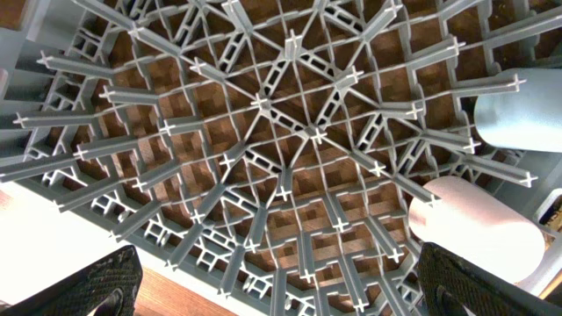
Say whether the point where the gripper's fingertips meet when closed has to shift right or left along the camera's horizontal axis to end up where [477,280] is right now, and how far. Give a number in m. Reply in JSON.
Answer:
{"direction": "right", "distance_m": 0.048}

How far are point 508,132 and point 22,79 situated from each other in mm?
450

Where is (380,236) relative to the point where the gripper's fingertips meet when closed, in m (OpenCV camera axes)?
(0.098, 0.043, 0.184)

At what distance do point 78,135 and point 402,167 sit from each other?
35.7 centimetres

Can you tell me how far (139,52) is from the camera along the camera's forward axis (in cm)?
28.8

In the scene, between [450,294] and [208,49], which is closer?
[450,294]

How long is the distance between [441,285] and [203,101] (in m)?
0.272

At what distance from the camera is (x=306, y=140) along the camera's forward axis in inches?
11.64

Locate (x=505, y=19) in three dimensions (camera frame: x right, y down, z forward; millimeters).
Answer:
(224, -139, 283)

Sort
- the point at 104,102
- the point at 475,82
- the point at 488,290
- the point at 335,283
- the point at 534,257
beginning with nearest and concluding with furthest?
the point at 488,290 < the point at 534,257 < the point at 475,82 < the point at 104,102 < the point at 335,283

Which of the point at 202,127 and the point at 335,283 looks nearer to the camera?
the point at 202,127

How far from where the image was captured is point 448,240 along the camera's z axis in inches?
9.60

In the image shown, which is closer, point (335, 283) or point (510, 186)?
point (510, 186)

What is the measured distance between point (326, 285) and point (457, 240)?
0.161 meters

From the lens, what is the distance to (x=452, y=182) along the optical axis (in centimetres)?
27.7

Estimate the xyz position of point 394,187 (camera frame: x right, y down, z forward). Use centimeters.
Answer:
(12.4, 3.2, 31.3)

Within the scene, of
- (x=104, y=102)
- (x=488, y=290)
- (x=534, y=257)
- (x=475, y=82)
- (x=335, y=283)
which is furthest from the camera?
(x=335, y=283)

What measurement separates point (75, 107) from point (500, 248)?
410 millimetres

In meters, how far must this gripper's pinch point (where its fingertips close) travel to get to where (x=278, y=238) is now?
0.238

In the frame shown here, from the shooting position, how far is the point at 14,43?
0.803ft

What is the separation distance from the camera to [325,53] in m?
0.285

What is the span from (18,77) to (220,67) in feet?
0.617

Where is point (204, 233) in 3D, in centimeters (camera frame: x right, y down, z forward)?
(-8.7, 8.5, 32.0)

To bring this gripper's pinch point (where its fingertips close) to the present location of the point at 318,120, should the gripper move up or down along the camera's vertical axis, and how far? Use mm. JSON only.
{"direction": "up", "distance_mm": 72}

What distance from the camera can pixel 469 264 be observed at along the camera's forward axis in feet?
0.246

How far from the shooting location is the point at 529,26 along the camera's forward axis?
26.6 centimetres

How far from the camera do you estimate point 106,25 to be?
0.292 meters
